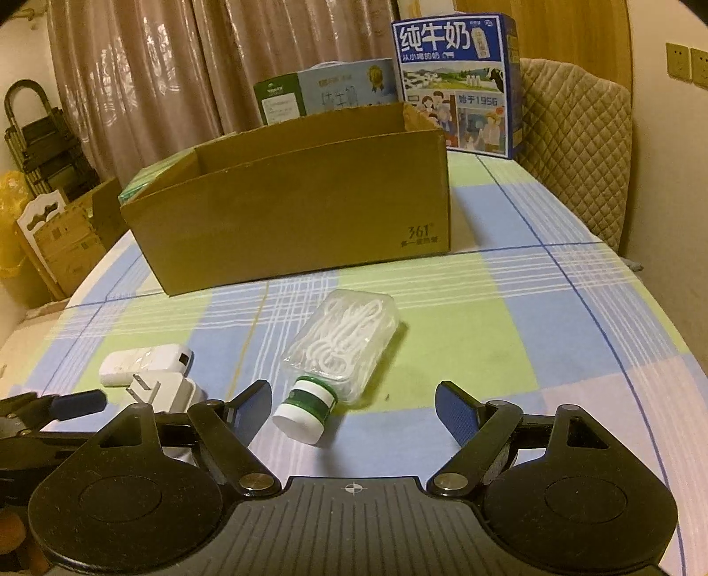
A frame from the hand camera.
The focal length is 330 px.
The distance between the lens and pixel (619, 356) is 0.19 meters.
Pixel (612, 132) has a depth from the camera of 0.52 meters.
From the lens, pixel (488, 296) is about 0.27 meters away.
In this image, pixel (339, 107) is behind pixel (314, 335) by roughly 0.27 meters.
Pixel (253, 471) is at a depth of 0.06 meters.
The distance from pixel (612, 132) to pixel (423, 461) is 0.83 meters.
In this image, the depth of pixel (423, 461) is roughly 0.18 meters.
